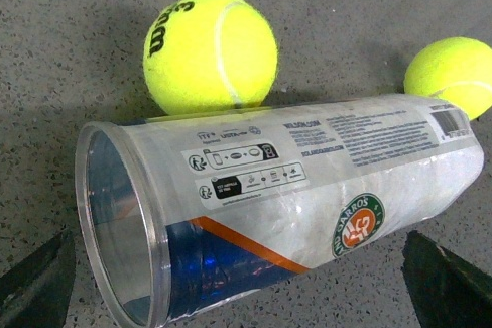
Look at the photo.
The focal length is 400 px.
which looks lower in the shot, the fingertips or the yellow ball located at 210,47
the fingertips

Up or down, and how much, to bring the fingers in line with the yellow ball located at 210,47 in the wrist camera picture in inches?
up by 1.0 inches

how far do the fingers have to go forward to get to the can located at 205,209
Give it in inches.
roughly 0.9 inches

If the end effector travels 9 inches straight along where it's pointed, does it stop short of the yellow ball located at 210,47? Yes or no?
no

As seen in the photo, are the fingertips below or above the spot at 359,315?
above

